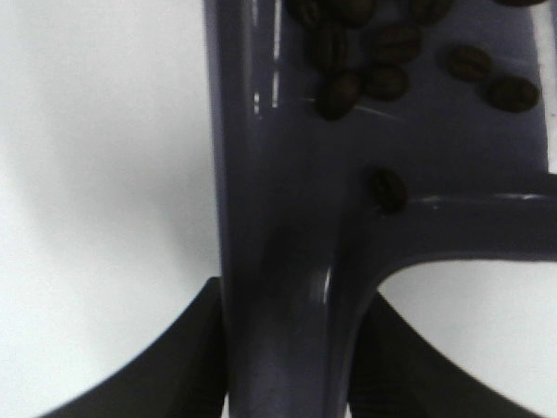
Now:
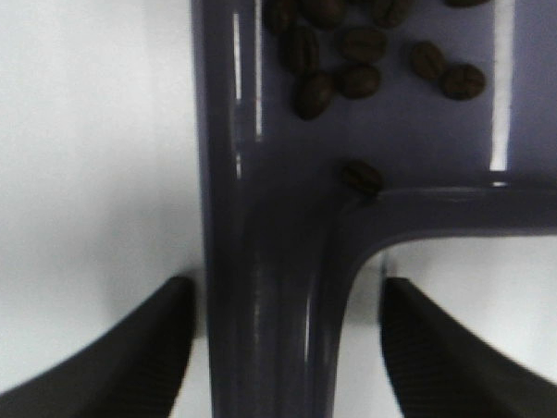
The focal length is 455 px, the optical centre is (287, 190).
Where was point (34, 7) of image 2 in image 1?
out of view
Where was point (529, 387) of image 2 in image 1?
on the gripper
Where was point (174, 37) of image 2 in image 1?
out of view
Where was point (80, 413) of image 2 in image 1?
on the gripper
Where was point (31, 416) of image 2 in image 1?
on the gripper
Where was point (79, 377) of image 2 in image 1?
on the gripper
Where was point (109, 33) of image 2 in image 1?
out of view
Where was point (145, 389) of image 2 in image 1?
on the gripper
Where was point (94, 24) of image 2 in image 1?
out of view
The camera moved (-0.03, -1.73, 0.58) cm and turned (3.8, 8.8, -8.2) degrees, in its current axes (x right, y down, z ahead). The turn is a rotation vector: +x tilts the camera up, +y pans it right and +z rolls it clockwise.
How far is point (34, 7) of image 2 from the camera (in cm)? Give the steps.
Match in image 1: out of view, so can't triangulate
Depth by eye ≈ 9.8 cm
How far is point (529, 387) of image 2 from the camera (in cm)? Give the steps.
Match in image 1: it moves with the camera, so can't triangulate
Depth by eye ≈ 7.2 cm
